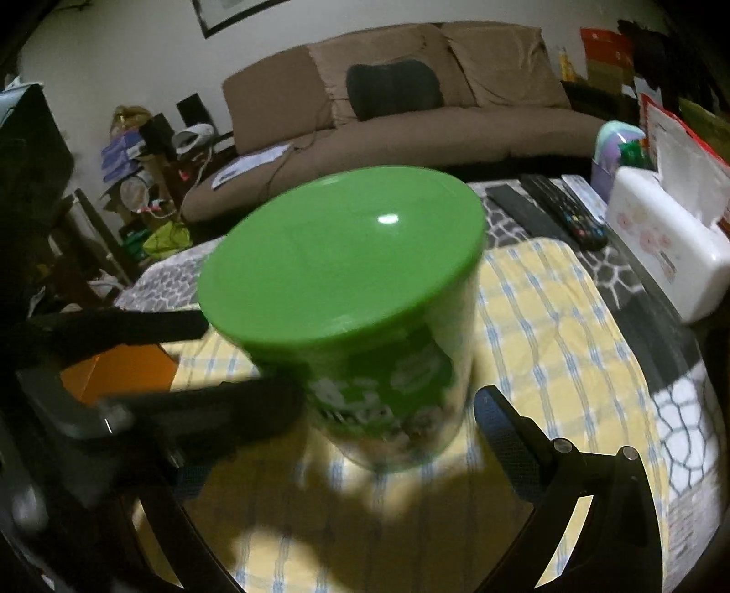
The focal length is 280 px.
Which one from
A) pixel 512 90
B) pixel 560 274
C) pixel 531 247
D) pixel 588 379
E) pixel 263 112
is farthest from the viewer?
pixel 263 112

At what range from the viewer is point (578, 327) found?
175 mm

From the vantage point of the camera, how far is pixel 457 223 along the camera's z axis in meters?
0.07

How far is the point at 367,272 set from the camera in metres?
0.07

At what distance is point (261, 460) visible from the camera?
0.17m

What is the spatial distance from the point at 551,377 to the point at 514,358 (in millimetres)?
33

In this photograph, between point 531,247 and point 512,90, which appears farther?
point 512,90

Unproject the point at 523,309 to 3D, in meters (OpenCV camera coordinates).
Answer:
(0.137, 0.006, 0.206)

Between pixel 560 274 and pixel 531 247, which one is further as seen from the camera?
pixel 531 247

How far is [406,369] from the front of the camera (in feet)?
0.24

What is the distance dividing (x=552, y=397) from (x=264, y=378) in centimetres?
18.3

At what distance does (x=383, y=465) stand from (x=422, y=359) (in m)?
0.10

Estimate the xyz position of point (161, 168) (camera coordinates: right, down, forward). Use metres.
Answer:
(-1.180, -0.800, 1.231)

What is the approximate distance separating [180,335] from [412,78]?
4.037 feet

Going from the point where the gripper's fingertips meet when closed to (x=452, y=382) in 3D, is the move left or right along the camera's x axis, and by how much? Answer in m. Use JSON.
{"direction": "right", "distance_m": 0.033}

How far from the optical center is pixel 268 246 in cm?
9.1

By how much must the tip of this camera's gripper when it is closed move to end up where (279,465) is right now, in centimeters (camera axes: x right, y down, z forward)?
(-5.7, 8.0, 4.1)

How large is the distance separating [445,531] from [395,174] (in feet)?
0.61

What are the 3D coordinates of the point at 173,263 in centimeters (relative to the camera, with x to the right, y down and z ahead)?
(-37.6, -7.9, 47.8)

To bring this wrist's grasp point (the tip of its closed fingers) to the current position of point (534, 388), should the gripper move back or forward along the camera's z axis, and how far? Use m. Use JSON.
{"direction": "forward", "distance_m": 0.030}

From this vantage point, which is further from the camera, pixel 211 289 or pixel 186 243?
pixel 186 243

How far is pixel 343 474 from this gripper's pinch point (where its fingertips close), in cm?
8.1

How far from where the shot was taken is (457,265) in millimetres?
61

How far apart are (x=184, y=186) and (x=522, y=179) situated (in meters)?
1.19

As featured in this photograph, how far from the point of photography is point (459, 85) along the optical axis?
93.2cm

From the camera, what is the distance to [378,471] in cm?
15.0

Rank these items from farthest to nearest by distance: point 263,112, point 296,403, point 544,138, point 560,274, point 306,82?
point 263,112 → point 306,82 → point 544,138 → point 560,274 → point 296,403
